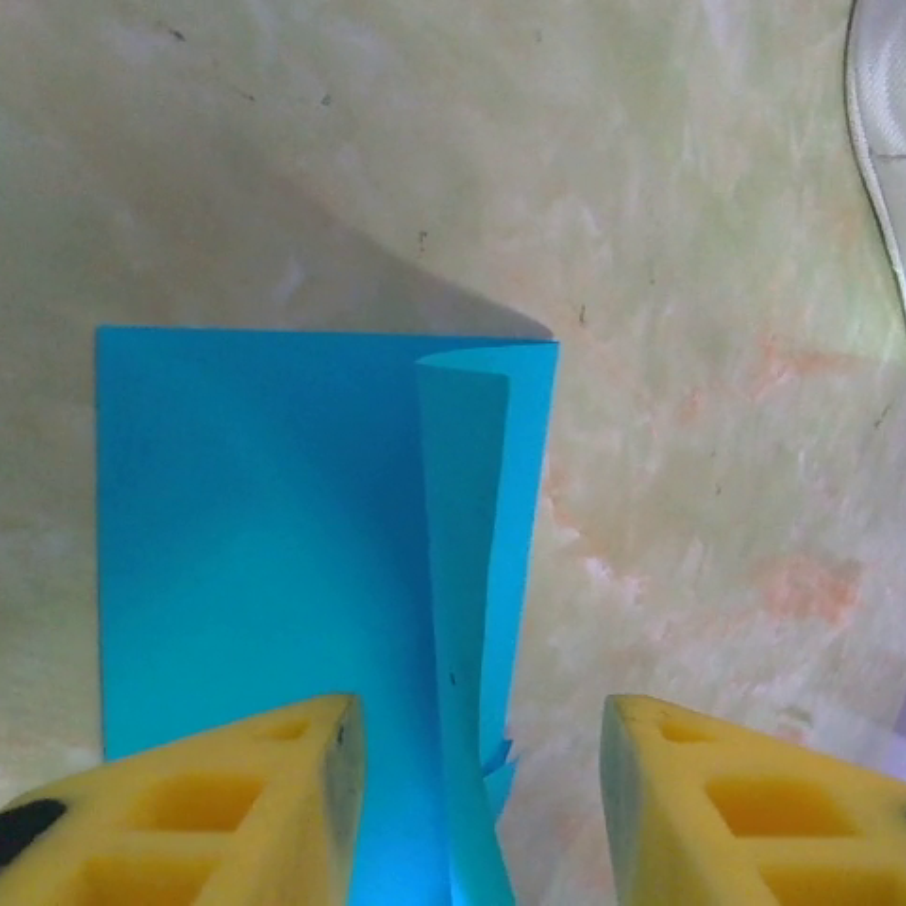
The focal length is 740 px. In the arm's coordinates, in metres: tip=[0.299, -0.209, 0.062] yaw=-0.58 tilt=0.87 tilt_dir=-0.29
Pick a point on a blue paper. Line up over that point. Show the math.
Blue paper: at (316, 504)
Where the gripper would land: (283, 577)
Error right in the picture ≈ 0.007 m
Error up in the picture ≈ 0.012 m
Picture right, in the arm's axes = (cos(yaw), sin(yaw)) = (cos(-0.58), sin(-0.58)) = (0.836, -0.548)
Picture up, in the arm's axes = (-sin(yaw), cos(yaw)) = (0.548, 0.836)
Move = error right × picture right + error up × picture up = 0.007 × (0.836, -0.548) + 0.012 × (0.548, 0.836) = (0.012, 0.006) m
New position = tip + move = (0.299, -0.209) + (0.012, 0.006) = (0.311, -0.203) m
Distance to move = √(0.012² + 0.006²) = 0.013 m
Lined up before the move (within 0.02 m)? 0.013 < 0.02, so yes
